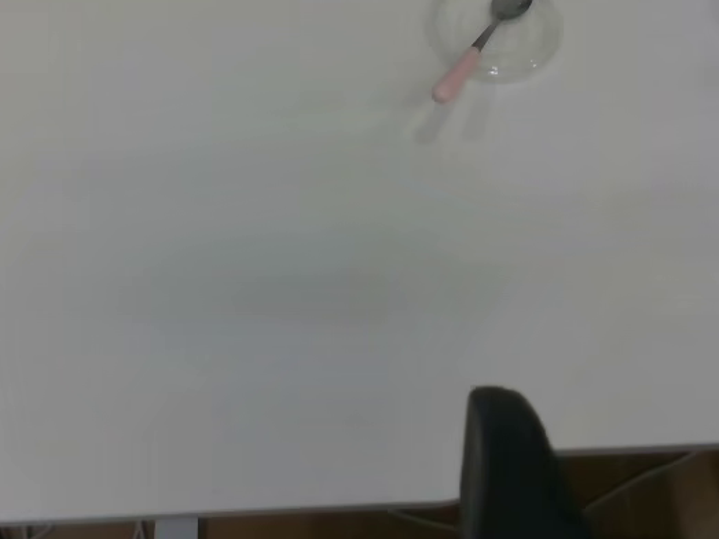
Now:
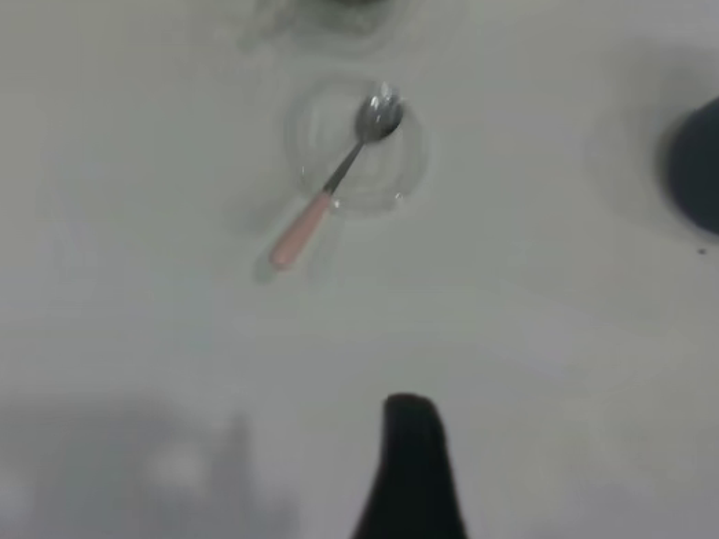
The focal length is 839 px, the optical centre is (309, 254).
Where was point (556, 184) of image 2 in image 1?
[689, 35]
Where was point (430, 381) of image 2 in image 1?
[601, 207]
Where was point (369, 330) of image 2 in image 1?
[532, 171]
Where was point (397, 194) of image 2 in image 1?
[535, 63]
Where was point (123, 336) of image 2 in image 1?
[310, 196]
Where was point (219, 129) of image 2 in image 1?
[370, 31]
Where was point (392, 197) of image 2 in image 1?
[534, 62]
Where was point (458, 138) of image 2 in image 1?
[586, 10]
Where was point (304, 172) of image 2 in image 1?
[449, 54]
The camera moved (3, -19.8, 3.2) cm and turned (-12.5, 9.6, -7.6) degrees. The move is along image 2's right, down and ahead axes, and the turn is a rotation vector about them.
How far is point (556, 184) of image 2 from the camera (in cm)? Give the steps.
Same point in image 1: (689, 35)
Lens distortion: small
Corrected for the turn = (689, 35) rotated by (12.5, -9.6, 7.6) degrees = (589, -108)
Parallax in y = -108 − 184 = -292 px
Pixels from centre = -108 − 254 = -362 px
Depth = (focal length × move down − pixels from centre × move ahead) / parallax = (839 × (-19.8) − (-362) × 3.2) / (-292) = (-16612.2 − (-1158.4)) / (-292) = -15453.8 / (-292) = 52.9 cm
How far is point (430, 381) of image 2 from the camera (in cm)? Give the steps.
Same point in image 1: (601, 207)
Lens distortion: small
Corrected for the turn = (601, 207) rotated by (12.5, -9.6, 7.6) degrees = (473, 55)
Parallax in y = 55 − 381 = -326 px
Pixels from centre = 55 − 254 = -199 px
Depth = (focal length × move down − pixels from centre × move ahead) / parallax = (839 × (-19.8) − (-199) × 3.2) / (-326) = (-16612.2 − (-636.8)) / (-326) = -15975.4 / (-326) = 49.0 cm
